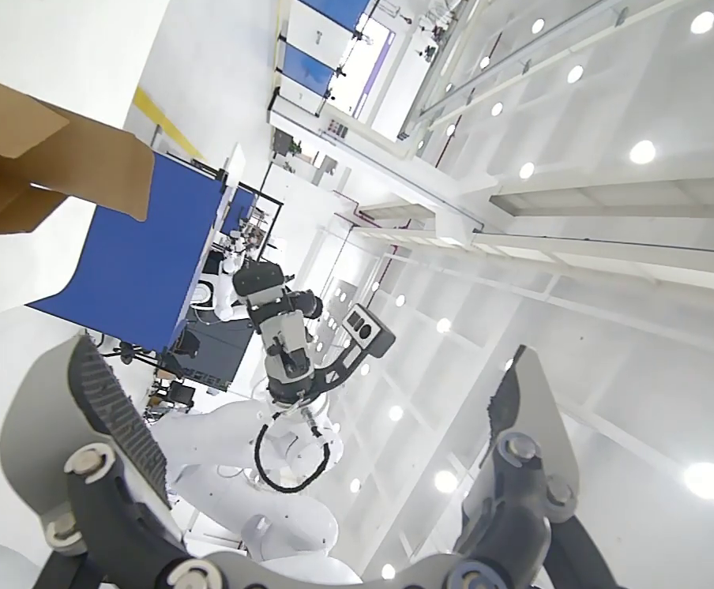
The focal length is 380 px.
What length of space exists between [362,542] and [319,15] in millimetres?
7966

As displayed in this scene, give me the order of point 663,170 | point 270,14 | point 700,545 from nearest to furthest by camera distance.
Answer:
point 700,545
point 663,170
point 270,14

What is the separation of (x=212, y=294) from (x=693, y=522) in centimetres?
463.6

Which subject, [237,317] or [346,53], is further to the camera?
[346,53]

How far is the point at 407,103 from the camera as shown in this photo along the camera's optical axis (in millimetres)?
7558

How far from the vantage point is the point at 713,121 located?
369.9 centimetres

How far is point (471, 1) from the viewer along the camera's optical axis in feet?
21.42

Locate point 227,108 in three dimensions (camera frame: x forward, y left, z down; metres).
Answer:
(4.305, 1.437, -2.054)

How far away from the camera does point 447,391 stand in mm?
6524

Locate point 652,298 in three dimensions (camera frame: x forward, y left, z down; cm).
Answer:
(456.0, -351.2, 4.3)

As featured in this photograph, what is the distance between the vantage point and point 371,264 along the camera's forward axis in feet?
30.95

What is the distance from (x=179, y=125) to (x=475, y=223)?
5487 mm

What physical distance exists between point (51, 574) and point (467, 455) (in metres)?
6.61

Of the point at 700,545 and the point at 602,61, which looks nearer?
the point at 700,545

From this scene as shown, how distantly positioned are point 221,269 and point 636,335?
15.566 ft

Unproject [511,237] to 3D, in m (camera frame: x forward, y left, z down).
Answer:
(6.095, -2.388, -0.876)

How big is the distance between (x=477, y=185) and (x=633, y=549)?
5.58 meters

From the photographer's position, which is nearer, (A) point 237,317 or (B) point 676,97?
(A) point 237,317

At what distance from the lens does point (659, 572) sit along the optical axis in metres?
3.19

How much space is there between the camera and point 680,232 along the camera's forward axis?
169.15 inches

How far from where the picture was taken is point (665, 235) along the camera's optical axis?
4435 millimetres

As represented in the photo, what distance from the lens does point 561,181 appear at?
207.60 inches

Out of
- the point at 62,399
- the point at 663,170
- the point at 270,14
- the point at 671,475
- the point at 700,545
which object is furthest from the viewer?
the point at 270,14
